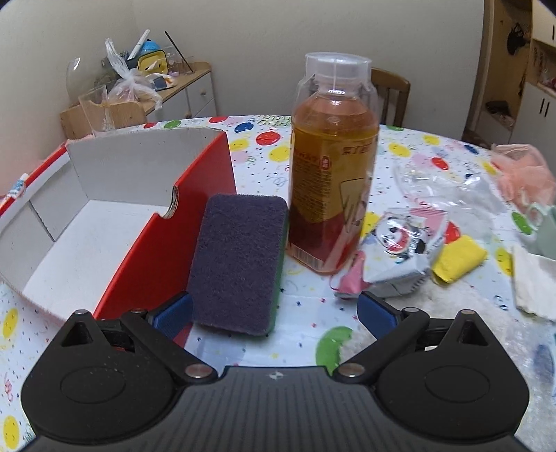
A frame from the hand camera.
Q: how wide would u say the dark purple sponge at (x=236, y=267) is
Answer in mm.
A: 68 millimetres
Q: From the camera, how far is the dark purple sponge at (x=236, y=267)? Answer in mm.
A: 186 millimetres
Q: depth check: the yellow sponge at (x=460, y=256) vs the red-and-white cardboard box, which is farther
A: the red-and-white cardboard box
